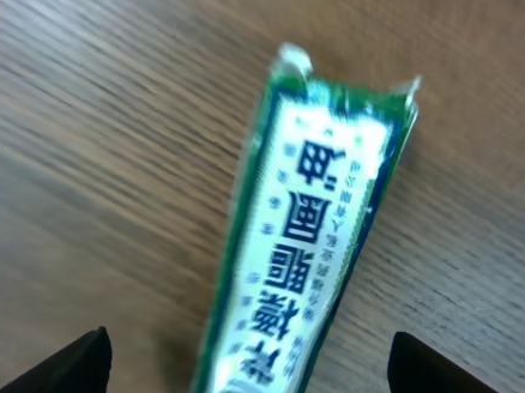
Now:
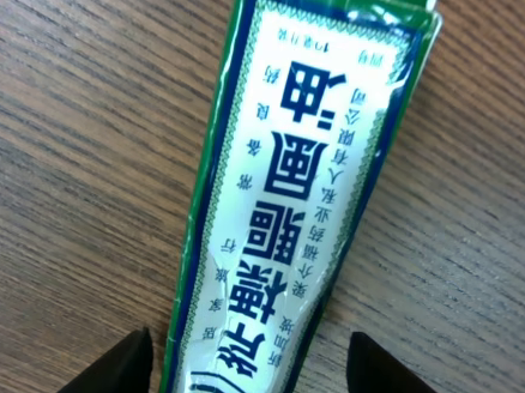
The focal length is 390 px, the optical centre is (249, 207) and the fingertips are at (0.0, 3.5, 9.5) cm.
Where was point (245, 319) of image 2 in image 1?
[265, 337]
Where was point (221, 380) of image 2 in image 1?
[242, 388]
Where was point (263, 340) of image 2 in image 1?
[278, 355]
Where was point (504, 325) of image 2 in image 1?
[486, 350]
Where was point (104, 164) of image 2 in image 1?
[148, 207]
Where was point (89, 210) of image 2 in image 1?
[132, 244]
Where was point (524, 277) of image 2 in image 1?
[502, 309]
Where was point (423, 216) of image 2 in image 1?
[413, 254]
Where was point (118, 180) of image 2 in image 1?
[158, 220]
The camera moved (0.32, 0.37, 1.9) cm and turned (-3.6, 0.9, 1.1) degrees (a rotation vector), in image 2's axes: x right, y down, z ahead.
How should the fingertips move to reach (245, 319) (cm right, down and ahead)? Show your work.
In image 1: (265, 337)
Lens distortion: small
Corrected for the turn = (265, 337) rotated by (3.6, -0.9, -1.1) degrees = (261, 310)
Shift in x = 261 - 245 = 16 px
Pixels from centre = 261 - 249 = 12 px
Depth = (focal length · move right - pixels from centre · move ahead) / shift = (390 · 0.32 - 12 · 1.9) / 16 = (124.8 - 22.8) / 16 = 102 / 16 = 6.4 cm
Right of the camera = (x - centre x) · depth / focal length = (245 - 249) · 6.4 / 390 = -0.1 cm
Down from the camera = (y - centre y) · depth / focal length = (319 - 207) · 6.4 / 390 = 1.8 cm
Offset = (right, down, depth) - fingertips = (-0.1, 1.8, 6.4) - (0.0, 3.5, 9.5) = (-0.1, -1.7, -3.1) cm
Would the fingertips close on that exact spot? no
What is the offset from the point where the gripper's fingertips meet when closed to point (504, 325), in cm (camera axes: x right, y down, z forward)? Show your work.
In image 1: (486, 350)
Lens distortion: small
Corrected for the turn = (486, 350) rotated by (3.6, -0.9, -1.1) degrees = (475, 317)
Shift in x = 475 - 504 = -29 px
Pixels from centre = 475 - 249 = 226 px
Depth = (focal length · move right - pixels from centre · move ahead) / shift = (390 · 0.32 - 226 · 1.9) / (-29) = (124.8 - 429.4) / (-29) = -304.6 / (-29) = 10.5 cm
Right of the camera = (x - centre x) · depth / focal length = (504 - 249) · 10.5 / 390 = 6.9 cm
Down from the camera = (y - centre y) · depth / focal length = (325 - 207) · 10.5 / 390 = 3.2 cm
Offset = (right, down, depth) - fingertips = (6.9, 3.2, 10.5) - (0.0, 3.5, 9.5) = (6.9, -0.3, 1.0) cm
Would the fingertips close on that exact spot? no
